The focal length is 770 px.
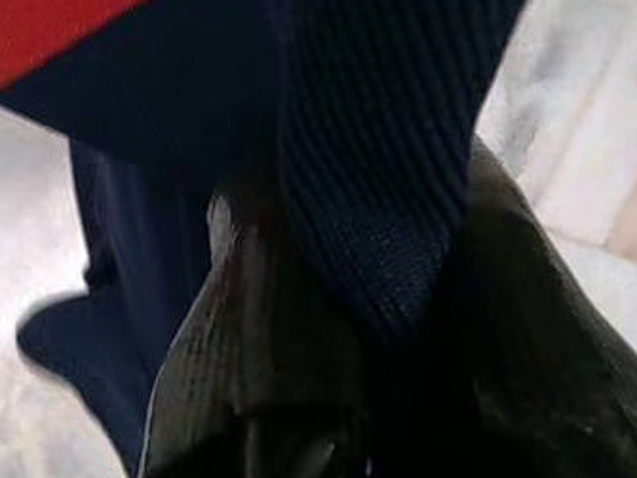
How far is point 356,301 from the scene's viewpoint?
6.1cm

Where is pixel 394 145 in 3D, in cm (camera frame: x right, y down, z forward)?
(0.5, -0.7, 5.7)

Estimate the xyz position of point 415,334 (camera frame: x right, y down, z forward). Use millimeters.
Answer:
(7, 7, 62)

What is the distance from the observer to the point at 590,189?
1009 mm

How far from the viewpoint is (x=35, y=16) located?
0.101 meters

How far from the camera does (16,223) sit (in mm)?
767

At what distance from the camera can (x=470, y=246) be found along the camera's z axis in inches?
2.54

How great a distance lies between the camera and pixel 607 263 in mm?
1033

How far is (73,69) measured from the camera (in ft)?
0.342

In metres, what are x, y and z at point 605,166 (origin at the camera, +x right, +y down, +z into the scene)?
(0.358, -0.093, 1.011)

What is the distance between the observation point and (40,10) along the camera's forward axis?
101 mm

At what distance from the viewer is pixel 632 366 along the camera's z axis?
0.062m
